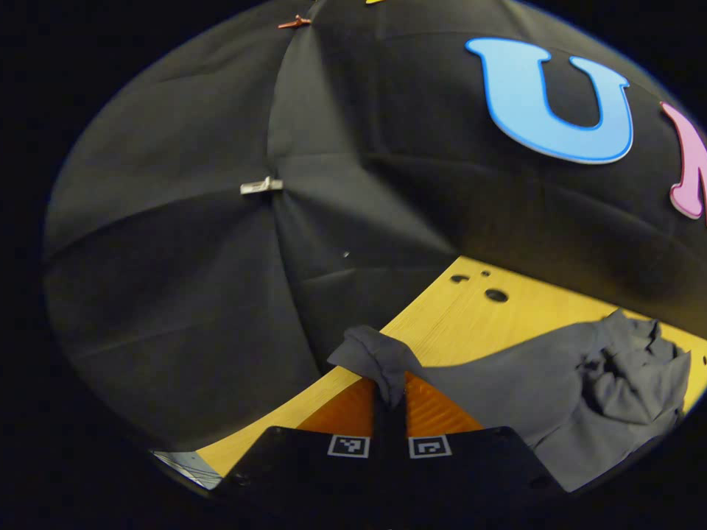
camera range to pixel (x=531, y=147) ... 28 cm.
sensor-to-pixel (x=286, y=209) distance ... 55 cm.
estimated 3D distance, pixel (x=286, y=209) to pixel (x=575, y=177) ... 63 cm.
